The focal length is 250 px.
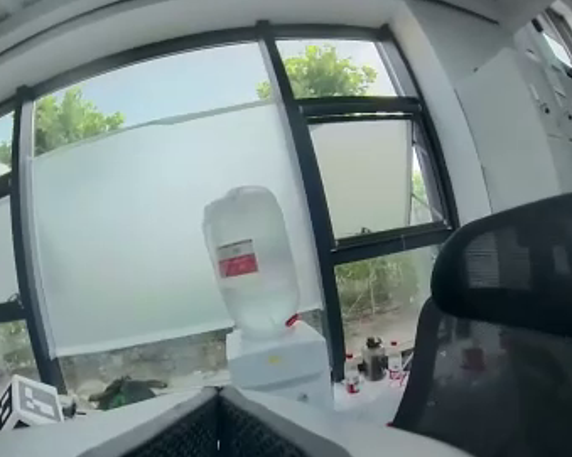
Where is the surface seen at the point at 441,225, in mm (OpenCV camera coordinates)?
(974, -38, 1562)

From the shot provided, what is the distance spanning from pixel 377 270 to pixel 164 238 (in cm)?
125.0

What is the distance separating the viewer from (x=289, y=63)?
62.46 inches

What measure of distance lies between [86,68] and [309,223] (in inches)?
69.30

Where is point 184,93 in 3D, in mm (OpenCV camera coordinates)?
(-570, -839, 1388)

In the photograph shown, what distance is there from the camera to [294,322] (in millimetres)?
805

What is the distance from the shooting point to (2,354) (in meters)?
0.871

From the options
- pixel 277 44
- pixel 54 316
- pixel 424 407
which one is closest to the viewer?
pixel 424 407

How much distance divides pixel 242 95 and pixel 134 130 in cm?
67.7

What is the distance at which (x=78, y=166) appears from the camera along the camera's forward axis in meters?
1.187

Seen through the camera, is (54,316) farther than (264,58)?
No

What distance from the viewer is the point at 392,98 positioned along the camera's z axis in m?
1.614

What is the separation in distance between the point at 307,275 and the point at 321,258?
0.392ft

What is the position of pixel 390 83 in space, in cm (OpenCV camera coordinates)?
(78.9, -104.6, 177.0)

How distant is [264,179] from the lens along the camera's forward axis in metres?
1.405

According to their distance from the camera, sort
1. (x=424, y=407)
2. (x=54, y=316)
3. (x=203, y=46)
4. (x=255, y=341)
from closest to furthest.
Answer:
(x=424, y=407) → (x=255, y=341) → (x=54, y=316) → (x=203, y=46)

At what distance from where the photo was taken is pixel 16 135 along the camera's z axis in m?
1.016

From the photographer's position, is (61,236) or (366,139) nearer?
(61,236)

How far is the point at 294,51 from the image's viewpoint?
1614mm

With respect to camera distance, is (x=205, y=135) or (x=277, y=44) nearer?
(x=205, y=135)

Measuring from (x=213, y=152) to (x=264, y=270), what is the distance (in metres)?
0.894

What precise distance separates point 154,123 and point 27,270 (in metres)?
1.148

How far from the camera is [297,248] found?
137.9 cm
